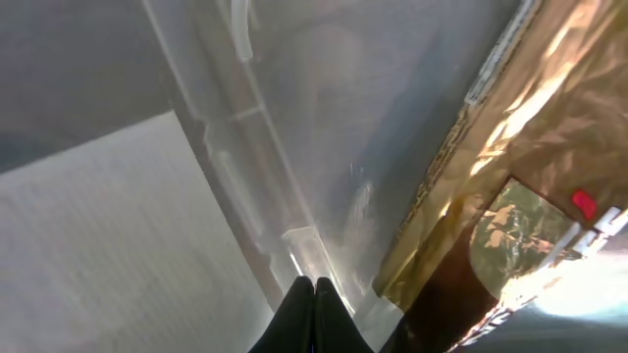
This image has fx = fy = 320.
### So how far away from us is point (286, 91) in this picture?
The depth is 3.9 in.

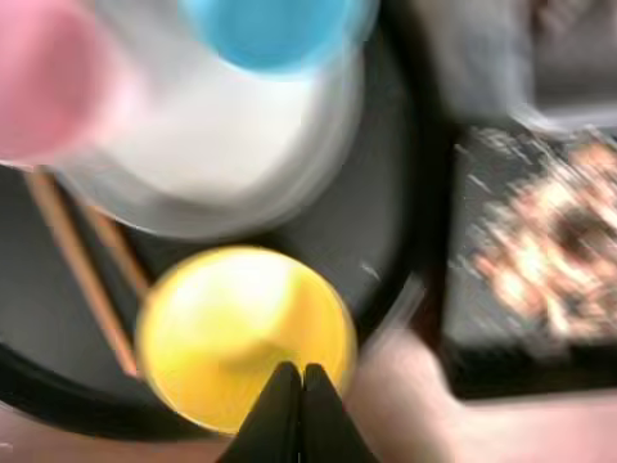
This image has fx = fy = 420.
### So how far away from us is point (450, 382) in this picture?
The depth is 12.0 in.

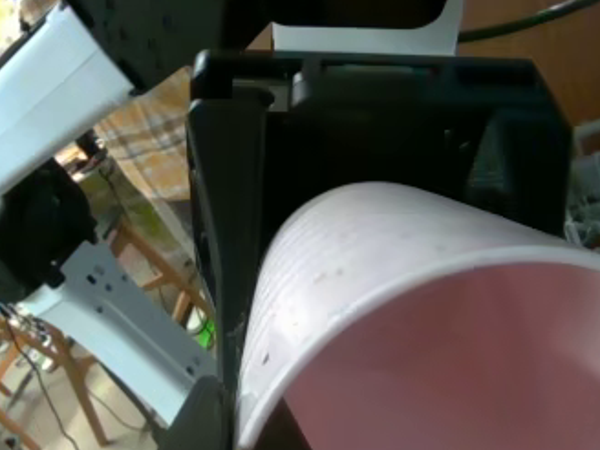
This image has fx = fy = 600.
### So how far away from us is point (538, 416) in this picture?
The depth is 5.2 in.

